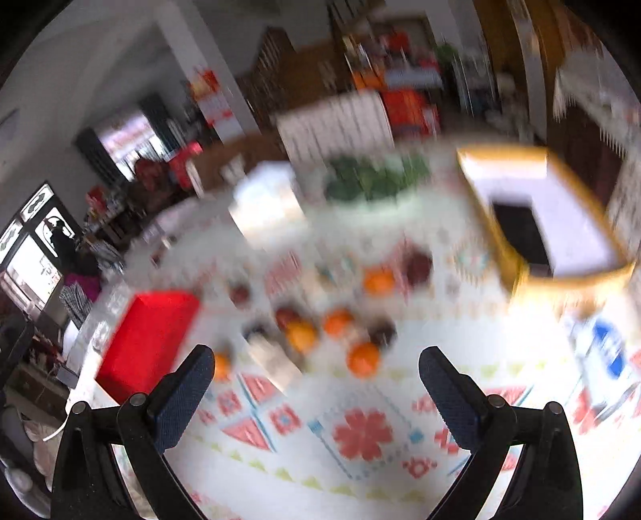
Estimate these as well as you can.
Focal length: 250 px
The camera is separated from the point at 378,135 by 78.4cm.
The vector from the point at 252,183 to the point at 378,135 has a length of 57.7cm.
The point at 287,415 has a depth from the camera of 22.7cm.
